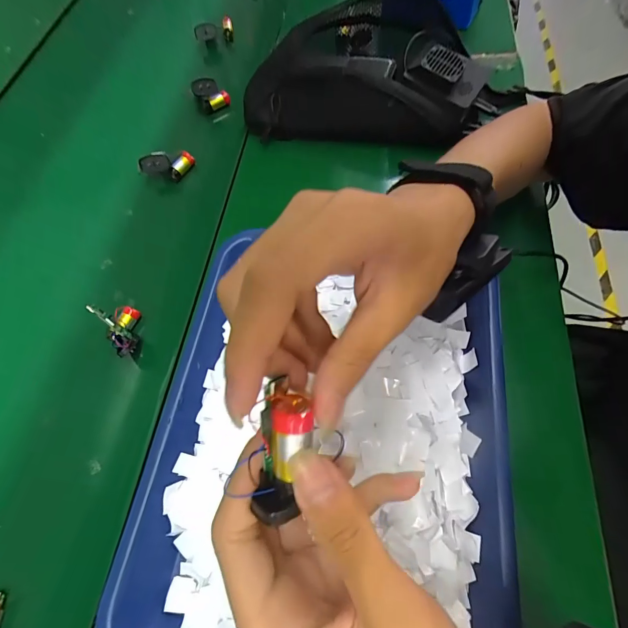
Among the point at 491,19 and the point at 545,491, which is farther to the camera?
the point at 491,19

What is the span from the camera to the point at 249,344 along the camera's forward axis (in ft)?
0.363

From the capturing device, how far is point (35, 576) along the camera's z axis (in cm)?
57.3

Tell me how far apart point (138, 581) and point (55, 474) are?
561 mm

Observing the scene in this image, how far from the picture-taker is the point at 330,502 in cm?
12.2

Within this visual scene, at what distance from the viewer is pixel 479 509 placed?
232 millimetres

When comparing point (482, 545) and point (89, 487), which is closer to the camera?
point (482, 545)

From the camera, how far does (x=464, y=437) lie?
0.839ft

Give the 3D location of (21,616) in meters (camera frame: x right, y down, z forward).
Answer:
(-0.449, 0.464, 0.537)

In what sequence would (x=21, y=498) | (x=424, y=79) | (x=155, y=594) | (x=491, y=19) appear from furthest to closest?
(x=491, y=19), (x=21, y=498), (x=424, y=79), (x=155, y=594)

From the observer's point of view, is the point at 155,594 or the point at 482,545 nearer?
the point at 482,545

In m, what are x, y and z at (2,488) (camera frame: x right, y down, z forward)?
(-0.549, 0.307, 0.615)

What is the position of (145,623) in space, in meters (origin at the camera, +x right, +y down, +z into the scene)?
(-0.111, 0.205, 0.231)

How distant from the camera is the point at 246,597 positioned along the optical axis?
4.77 inches

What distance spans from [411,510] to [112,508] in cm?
67.9

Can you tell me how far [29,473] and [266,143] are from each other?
717 mm

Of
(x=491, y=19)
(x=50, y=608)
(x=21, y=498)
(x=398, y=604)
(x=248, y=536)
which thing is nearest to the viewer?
(x=398, y=604)

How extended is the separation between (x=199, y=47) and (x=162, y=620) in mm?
700

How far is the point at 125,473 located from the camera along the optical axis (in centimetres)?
70.8

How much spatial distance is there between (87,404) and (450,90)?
815 millimetres

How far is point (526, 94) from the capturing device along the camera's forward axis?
0.409 m

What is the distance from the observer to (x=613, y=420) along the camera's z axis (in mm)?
280

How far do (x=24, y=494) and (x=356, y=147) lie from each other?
0.805 metres
